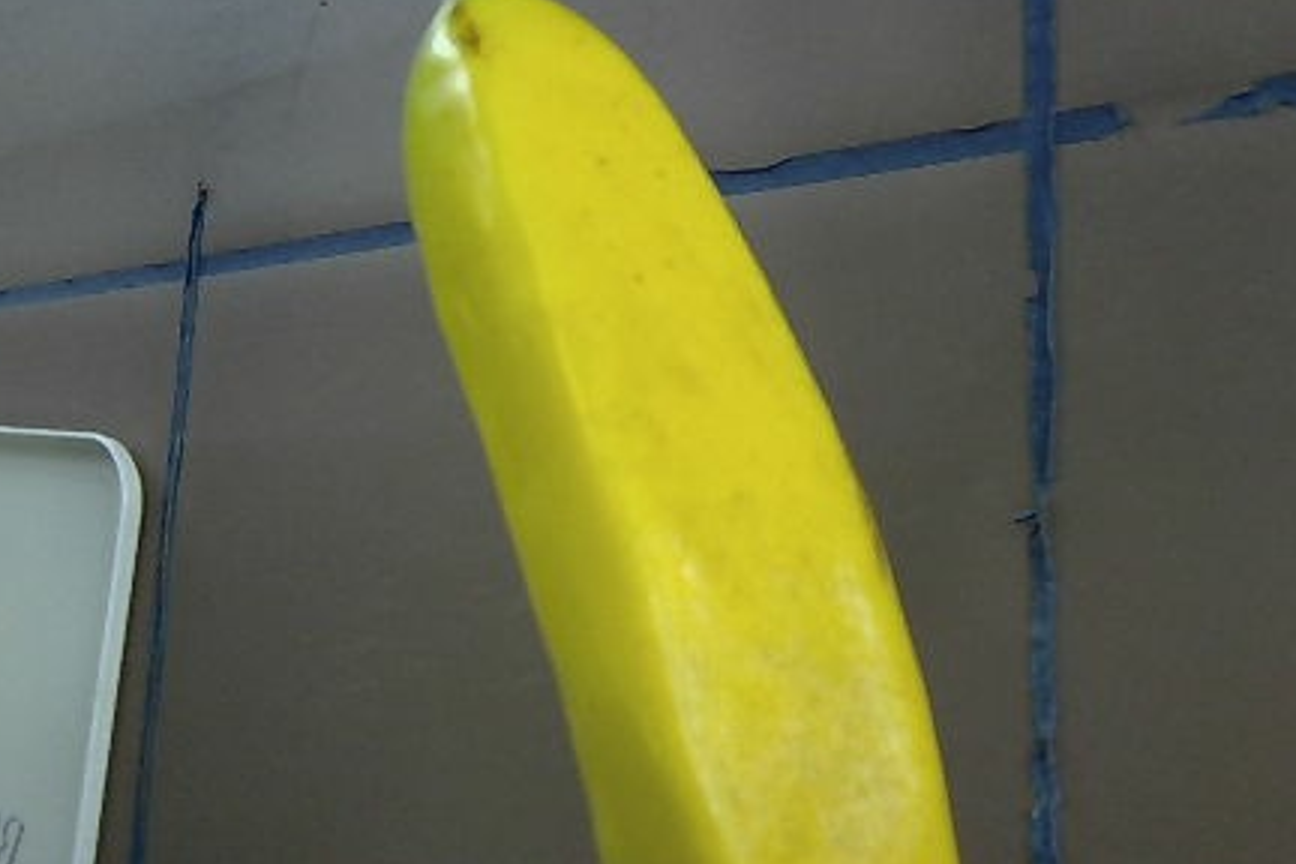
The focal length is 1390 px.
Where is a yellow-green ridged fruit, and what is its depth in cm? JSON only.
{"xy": [703, 559], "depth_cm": 12.5}
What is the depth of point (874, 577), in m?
0.132
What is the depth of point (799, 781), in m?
0.120
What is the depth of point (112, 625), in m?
0.614
